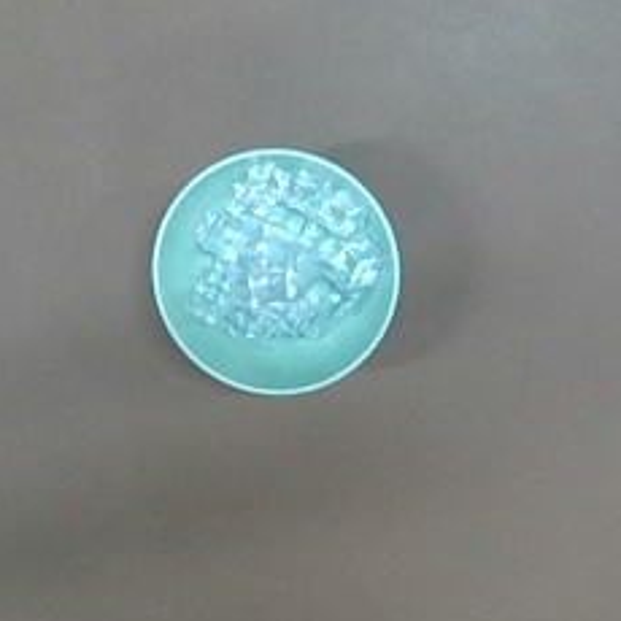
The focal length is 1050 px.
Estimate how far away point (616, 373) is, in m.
0.628
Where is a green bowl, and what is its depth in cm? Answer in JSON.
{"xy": [295, 365], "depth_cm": 59.9}
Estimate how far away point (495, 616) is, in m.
0.661
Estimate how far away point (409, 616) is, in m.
0.662
